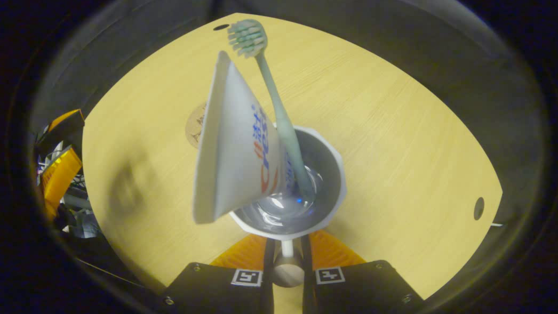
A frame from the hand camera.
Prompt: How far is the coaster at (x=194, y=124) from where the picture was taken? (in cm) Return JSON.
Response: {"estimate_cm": 25.1}

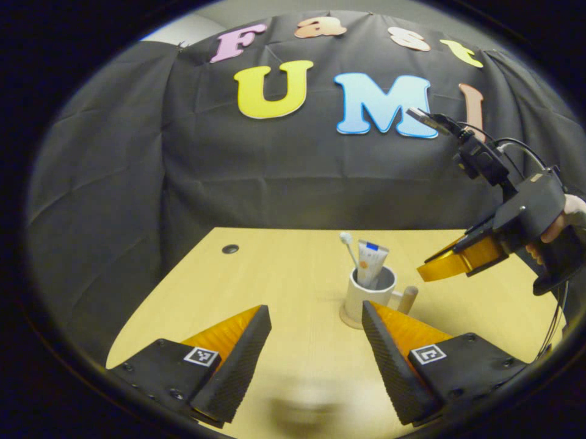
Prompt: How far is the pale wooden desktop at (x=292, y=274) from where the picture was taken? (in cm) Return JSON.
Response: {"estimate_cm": 48.6}

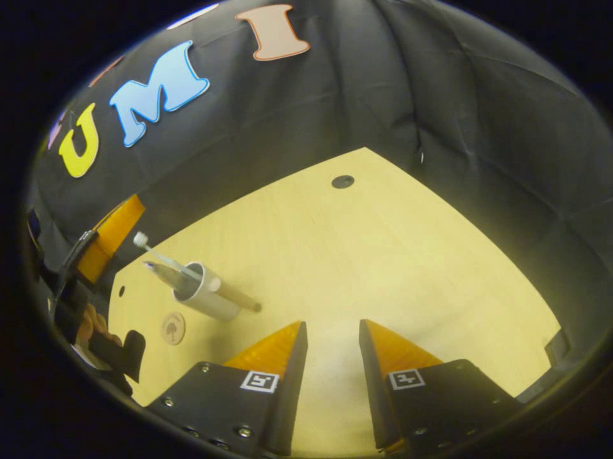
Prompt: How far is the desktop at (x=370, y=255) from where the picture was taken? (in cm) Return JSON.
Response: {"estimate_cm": 30.7}

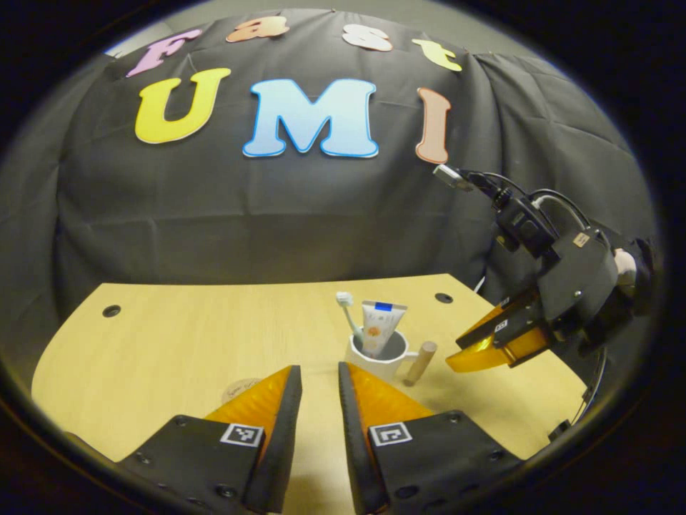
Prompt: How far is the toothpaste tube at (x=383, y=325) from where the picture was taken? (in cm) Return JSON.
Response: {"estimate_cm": 25.3}

